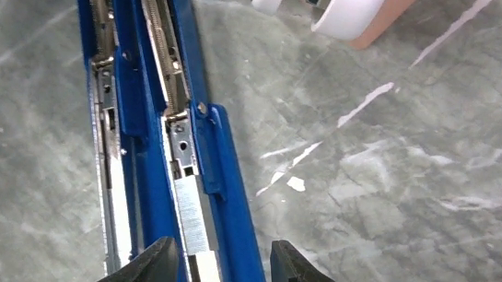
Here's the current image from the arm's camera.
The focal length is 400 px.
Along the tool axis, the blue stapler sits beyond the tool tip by 0.047 m.
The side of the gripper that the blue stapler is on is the left.
